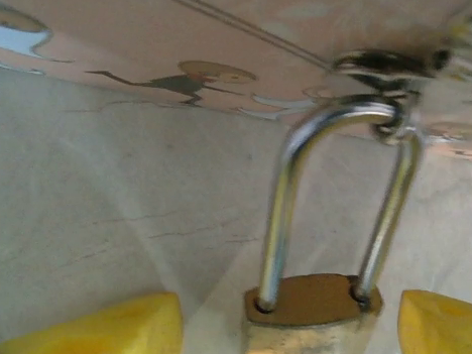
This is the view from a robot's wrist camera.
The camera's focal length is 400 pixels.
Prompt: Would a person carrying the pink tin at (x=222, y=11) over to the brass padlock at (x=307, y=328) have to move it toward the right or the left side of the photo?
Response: right

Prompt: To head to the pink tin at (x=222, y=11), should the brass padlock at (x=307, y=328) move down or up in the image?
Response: up

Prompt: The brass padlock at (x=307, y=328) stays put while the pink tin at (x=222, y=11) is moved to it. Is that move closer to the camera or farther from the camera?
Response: farther

